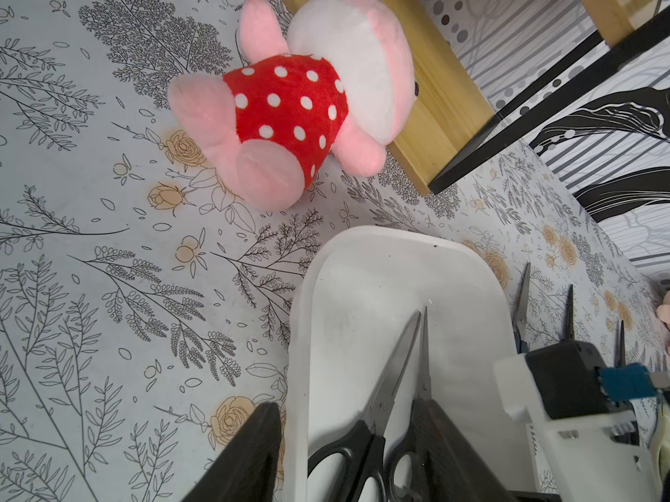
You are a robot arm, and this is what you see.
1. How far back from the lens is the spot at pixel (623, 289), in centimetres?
Roughly 44.2 centimetres
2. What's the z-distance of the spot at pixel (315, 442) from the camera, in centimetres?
Roughly 18.6 centimetres
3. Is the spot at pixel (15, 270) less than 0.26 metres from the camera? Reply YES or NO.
YES
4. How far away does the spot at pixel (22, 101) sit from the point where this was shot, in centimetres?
Roughly 16.8 centimetres
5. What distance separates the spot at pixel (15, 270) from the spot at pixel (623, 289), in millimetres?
Roughly 695 millimetres
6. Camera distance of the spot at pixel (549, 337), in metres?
Roughly 0.323 metres
